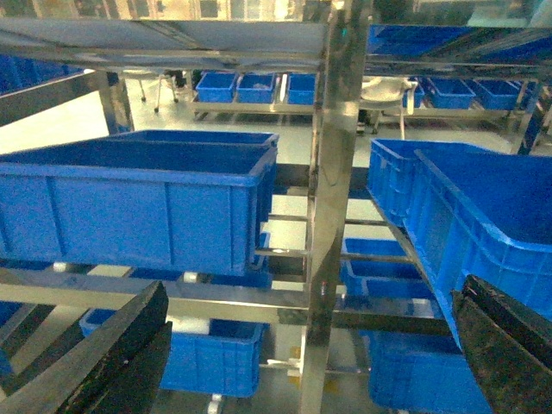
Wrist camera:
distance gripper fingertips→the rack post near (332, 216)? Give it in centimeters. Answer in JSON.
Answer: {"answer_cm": 33.7}
